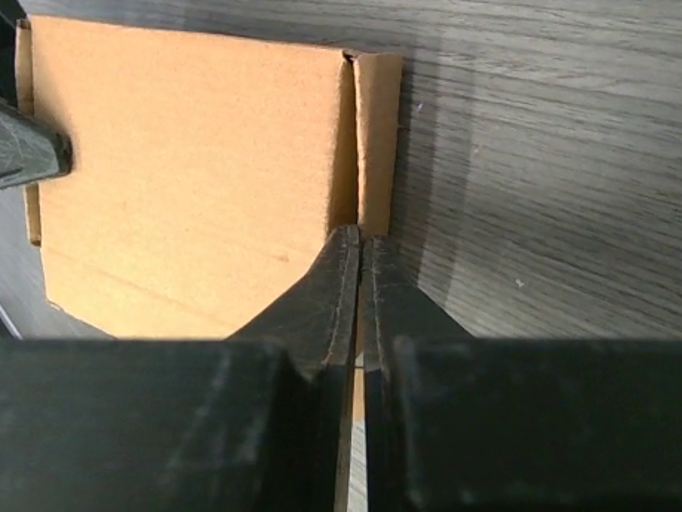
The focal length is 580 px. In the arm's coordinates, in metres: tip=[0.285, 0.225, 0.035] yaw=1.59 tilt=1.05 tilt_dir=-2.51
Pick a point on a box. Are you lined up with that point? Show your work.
Box: at (191, 159)
Spot straight below the gripper: (414, 232)
Gap right in the image ≈ -0.047 m
Gap up in the image ≈ 0.020 m
Image right, in the arm's axes = (cos(yaw), sin(yaw)) = (cos(1.59), sin(1.59)) = (-0.019, 1.000)
Image up, in the arm's axes = (-sin(yaw), cos(yaw)) = (-1.000, -0.019)
Move = gap right × image right + gap up × image up = -0.047 × (-0.019, 1.000) + 0.020 × (-1.000, -0.019) = (-0.019, -0.047) m
Target = tip + move = (0.285, 0.225) + (-0.019, -0.047) = (0.266, 0.178) m
Distance to move = √((-0.019)² + (-0.047)²) = 0.051 m
Lined up (within 0.02 m)? 0.051 ≥ 0.02, so no
